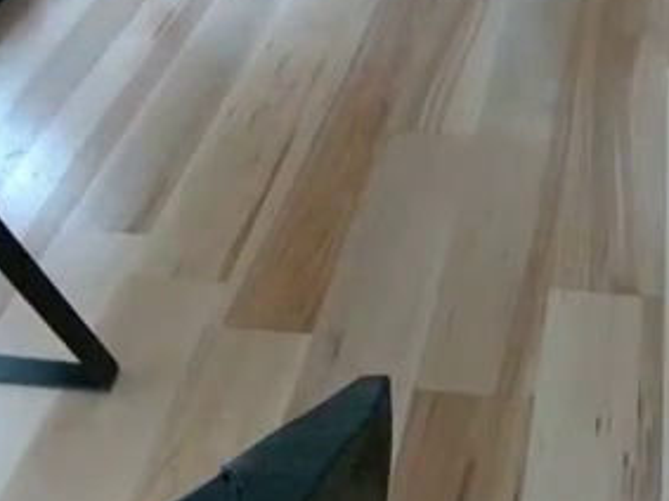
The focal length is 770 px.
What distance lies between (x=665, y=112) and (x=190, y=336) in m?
0.23

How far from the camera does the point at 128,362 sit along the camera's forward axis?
0.31 m

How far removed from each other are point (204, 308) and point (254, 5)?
224 mm

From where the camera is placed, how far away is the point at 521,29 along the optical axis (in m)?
0.40

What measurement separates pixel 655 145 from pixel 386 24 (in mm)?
173

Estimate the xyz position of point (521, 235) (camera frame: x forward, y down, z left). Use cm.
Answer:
(30.8, -0.6, -7.7)

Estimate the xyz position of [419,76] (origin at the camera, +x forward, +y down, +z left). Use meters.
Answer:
(0.392, -0.088, -0.044)

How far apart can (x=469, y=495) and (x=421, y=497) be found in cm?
1.5

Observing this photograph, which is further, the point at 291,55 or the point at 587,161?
the point at 291,55

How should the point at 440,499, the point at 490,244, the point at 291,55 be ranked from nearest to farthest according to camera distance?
the point at 440,499, the point at 490,244, the point at 291,55

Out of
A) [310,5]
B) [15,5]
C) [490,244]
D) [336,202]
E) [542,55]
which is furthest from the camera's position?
[15,5]

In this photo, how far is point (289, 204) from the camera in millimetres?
350

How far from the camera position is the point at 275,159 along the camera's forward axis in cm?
37.3

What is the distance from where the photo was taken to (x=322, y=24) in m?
0.44

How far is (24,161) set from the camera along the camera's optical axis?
1.350 ft

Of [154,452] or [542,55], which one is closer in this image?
[154,452]

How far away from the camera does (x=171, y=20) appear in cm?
47.8

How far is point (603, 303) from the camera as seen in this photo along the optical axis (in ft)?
0.91

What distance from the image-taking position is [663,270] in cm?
28.0

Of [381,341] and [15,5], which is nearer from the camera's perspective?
[381,341]

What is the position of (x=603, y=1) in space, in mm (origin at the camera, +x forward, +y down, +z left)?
(405, -137, -147)

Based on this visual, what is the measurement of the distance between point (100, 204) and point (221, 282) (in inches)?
3.31

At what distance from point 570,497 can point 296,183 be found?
19.1 centimetres
